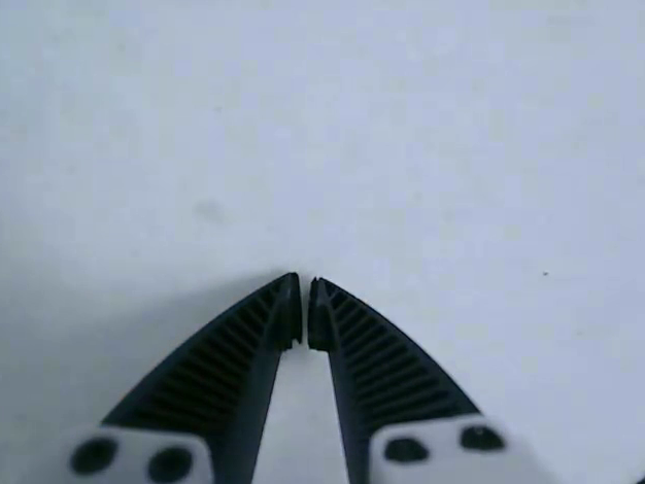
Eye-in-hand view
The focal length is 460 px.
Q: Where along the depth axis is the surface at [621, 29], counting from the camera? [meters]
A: 0.158 m
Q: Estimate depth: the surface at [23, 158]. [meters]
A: 0.117 m
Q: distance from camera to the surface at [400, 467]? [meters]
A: 0.073 m
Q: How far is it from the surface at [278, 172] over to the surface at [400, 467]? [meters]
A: 0.085 m
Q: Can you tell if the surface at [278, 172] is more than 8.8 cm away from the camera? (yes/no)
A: yes
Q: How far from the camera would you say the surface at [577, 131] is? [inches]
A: 6.2 in
